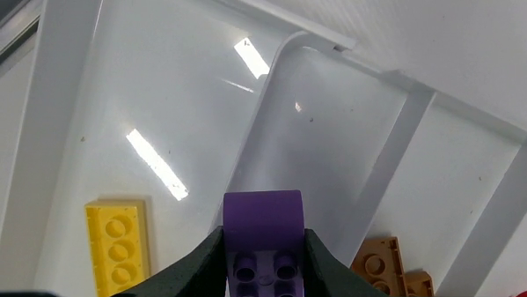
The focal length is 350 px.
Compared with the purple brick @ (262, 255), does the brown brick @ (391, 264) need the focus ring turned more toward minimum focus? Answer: no
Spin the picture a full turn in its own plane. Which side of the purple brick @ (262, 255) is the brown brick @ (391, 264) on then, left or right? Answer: right
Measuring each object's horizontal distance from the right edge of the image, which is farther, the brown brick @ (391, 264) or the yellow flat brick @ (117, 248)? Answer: the yellow flat brick
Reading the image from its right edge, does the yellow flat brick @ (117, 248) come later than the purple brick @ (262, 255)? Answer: yes
